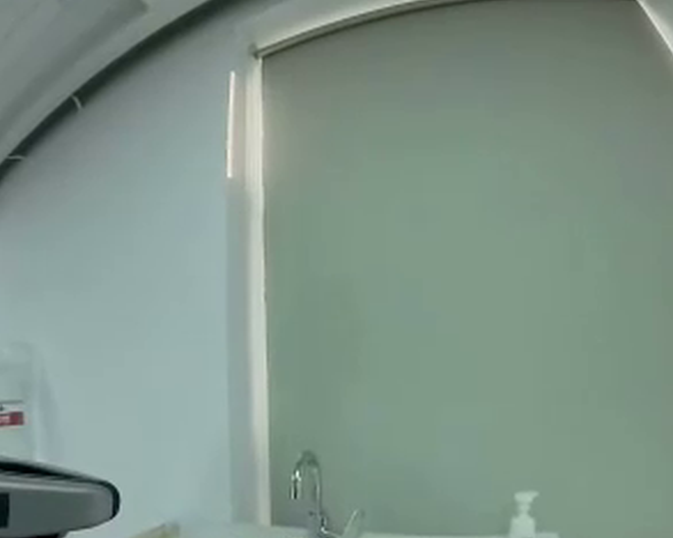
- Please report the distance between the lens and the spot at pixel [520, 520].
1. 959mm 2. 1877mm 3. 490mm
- 3. 490mm
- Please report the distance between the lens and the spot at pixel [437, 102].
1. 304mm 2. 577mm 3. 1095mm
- 3. 1095mm
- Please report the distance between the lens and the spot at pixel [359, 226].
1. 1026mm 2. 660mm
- 1. 1026mm
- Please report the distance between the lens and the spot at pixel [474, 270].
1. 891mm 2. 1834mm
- 1. 891mm
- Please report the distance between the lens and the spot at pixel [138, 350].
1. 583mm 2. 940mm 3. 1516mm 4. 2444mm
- 2. 940mm
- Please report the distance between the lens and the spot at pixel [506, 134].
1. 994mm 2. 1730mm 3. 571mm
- 1. 994mm
